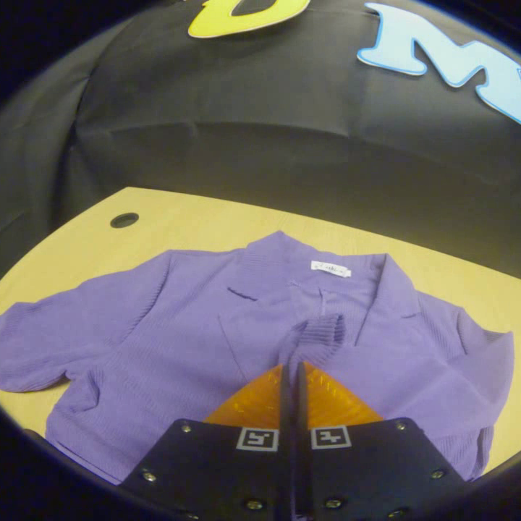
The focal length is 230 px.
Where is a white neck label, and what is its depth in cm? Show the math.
Location: (330, 268)
Edges: (310, 263), (351, 273)
Apparent size = sqrt((351 - 310)^2 + (273 - 263)^2) = 42 px
Real size: about 5.3 cm
Depth = focal length * real size / apparent size = 230 * 5.3 / 42 = 29.0 cm
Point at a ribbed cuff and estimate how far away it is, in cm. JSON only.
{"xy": [319, 339], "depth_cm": 17.6}
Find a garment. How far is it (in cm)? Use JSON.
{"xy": [174, 340], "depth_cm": 17.4}
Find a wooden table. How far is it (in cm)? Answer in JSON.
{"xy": [478, 289], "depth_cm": 31.6}
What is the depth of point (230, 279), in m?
0.246
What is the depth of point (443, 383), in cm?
15.4
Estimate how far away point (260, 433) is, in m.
0.066
